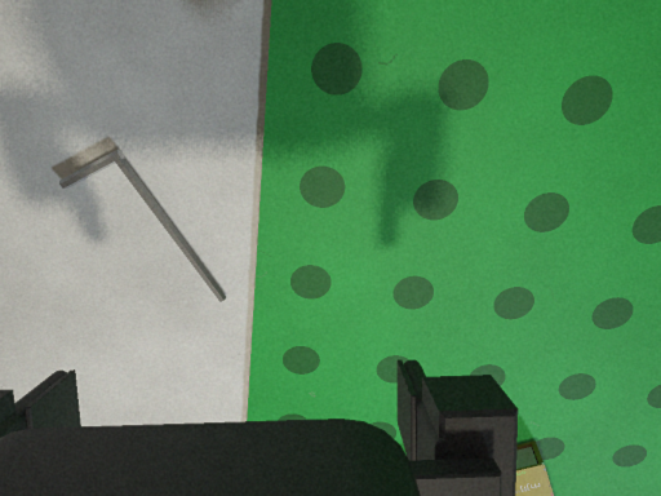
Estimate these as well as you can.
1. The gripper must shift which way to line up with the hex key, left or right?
left
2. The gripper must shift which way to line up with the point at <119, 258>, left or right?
left
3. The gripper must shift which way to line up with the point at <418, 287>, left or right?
right
